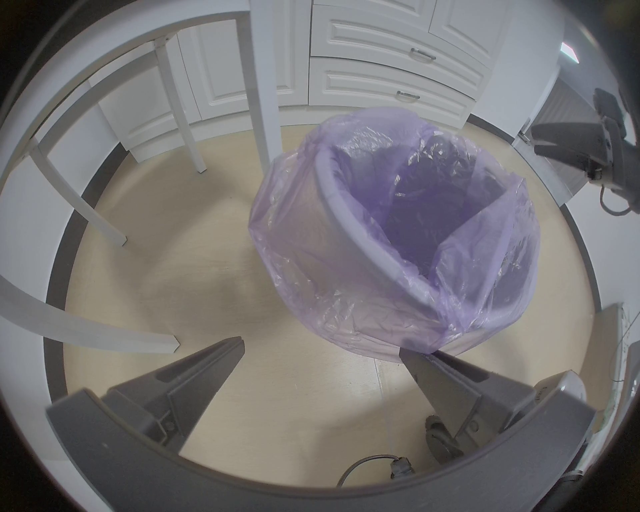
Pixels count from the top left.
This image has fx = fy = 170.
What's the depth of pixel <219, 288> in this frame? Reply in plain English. The range from the camera to pixel <219, 288> is 30.3 cm.
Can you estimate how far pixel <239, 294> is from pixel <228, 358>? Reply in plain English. The real-world distance between pixel <228, 358> and pixel <239, 294> is approximately 25.2 cm.
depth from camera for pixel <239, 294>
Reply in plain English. The estimated depth of pixel <239, 294> from the camera is 30.2 cm.
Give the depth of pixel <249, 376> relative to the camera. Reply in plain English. Pixel <249, 376> lies at roughly 23.8 cm from the camera.
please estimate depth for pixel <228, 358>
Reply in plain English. From the lens, pixel <228, 358> is about 7.4 cm away.
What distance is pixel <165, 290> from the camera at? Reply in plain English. The range from the camera to pixel <165, 290> is 29.0 cm.
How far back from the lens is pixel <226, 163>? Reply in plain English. The image puts pixel <226, 163> at a depth of 46.7 cm.
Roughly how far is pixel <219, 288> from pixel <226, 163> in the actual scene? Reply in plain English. Pixel <219, 288> and pixel <226, 163> are 40.9 cm apart.
